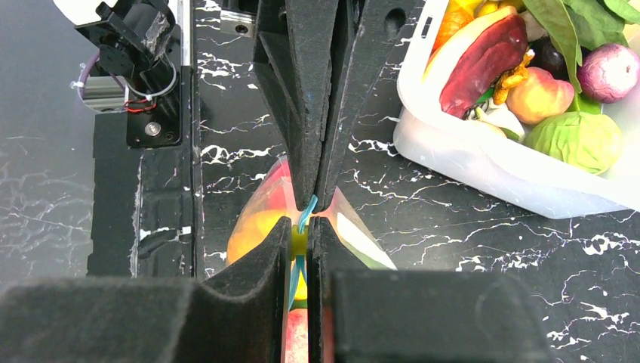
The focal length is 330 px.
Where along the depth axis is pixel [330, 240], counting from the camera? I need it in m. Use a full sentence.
From the lens, pixel [330, 240] is about 0.110 metres away.

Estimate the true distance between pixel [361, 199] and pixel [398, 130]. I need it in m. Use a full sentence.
As the crow flies, pixel [361, 199] to pixel [398, 130] is 0.101 metres.

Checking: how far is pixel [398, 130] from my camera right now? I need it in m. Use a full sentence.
The z-distance from the camera to pixel [398, 130] is 0.423 metres.

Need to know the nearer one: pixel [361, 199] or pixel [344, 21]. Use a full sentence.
The nearer to the camera, of pixel [361, 199] and pixel [344, 21], is pixel [344, 21].

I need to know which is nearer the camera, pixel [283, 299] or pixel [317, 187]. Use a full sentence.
Between pixel [317, 187] and pixel [283, 299], the nearer to the camera turns out to be pixel [283, 299].

